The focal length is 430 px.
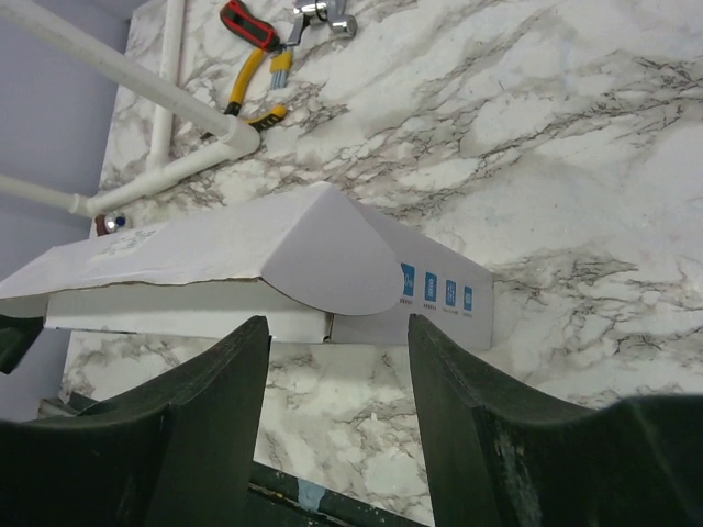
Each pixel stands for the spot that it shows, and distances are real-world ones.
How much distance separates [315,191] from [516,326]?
0.723ft

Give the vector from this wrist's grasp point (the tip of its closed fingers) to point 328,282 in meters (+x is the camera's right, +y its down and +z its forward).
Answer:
(-0.003, -0.014, 0.000)

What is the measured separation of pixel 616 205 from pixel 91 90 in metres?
0.896

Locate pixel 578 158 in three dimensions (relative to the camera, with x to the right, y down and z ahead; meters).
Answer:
(0.168, -0.080, 0.321)

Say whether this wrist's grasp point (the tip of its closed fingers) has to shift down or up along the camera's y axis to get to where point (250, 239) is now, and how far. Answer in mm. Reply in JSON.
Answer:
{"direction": "up", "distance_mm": 29}

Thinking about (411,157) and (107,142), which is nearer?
(411,157)

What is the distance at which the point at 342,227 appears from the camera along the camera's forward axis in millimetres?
164

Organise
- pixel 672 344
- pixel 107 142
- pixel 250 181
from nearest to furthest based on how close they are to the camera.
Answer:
pixel 672 344, pixel 250 181, pixel 107 142

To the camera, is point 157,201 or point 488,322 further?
point 157,201

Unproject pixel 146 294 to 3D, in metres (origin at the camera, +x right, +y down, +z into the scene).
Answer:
(-0.114, 0.016, 0.235)

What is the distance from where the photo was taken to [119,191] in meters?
0.660

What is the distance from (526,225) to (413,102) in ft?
0.550

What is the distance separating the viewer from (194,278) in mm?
150

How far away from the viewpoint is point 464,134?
0.378m

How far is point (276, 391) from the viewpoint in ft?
1.472

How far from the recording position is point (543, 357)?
0.311 m

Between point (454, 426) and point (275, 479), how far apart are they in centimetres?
41.7

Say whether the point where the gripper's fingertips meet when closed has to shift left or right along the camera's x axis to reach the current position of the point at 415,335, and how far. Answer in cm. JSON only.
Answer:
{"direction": "right", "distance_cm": 2.4}

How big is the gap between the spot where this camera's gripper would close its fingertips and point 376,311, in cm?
1.7

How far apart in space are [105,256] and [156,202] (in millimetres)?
459

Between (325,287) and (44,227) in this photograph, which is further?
(44,227)

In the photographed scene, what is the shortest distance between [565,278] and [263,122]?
38.1 centimetres

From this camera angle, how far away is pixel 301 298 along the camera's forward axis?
139 millimetres

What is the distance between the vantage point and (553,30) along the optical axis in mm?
349

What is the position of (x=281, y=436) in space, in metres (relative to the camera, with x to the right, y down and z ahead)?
(-0.073, 0.172, 0.434)

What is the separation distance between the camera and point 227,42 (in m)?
0.614

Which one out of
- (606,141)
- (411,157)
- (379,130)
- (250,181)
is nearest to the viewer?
(606,141)
